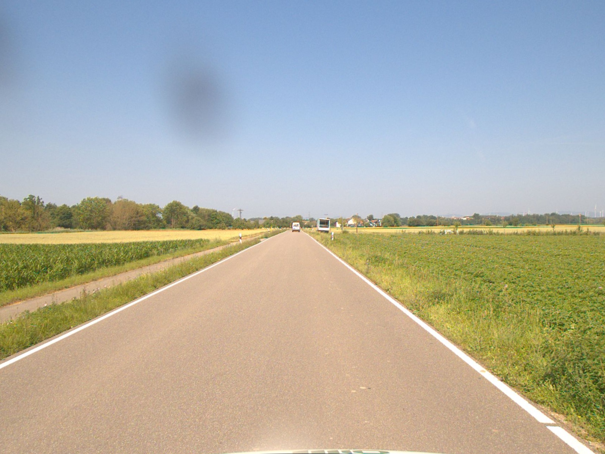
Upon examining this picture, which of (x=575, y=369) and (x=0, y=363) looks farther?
(x=0, y=363)

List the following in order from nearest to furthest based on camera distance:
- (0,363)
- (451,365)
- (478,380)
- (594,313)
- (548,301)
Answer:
(478,380) → (451,365) → (0,363) → (594,313) → (548,301)

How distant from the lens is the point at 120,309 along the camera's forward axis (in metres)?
12.2

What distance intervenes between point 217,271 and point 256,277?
387 cm

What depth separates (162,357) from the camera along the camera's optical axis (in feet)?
24.0

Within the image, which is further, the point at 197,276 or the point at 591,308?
the point at 197,276

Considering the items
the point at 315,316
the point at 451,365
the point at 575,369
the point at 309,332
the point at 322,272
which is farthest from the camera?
the point at 322,272

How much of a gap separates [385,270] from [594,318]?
855 cm

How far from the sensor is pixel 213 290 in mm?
14984

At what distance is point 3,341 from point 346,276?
1153 cm

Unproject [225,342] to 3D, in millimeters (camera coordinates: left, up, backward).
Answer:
(1034, -1477, -8184)

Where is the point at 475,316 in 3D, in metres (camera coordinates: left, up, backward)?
(-2.64, -1.30, -9.32)

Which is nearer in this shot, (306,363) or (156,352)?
(306,363)

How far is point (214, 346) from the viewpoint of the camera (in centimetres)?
789

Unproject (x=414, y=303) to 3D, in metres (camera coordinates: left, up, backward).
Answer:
(-2.13, -1.38, -11.58)

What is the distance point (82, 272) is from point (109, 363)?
19881 millimetres

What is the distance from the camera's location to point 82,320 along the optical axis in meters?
10.8

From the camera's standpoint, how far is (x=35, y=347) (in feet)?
27.9

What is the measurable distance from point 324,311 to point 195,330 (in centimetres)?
257

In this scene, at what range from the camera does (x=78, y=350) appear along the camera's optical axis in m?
8.23

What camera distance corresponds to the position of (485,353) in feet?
24.7

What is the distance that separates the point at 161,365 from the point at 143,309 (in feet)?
17.8

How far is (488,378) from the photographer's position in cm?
622
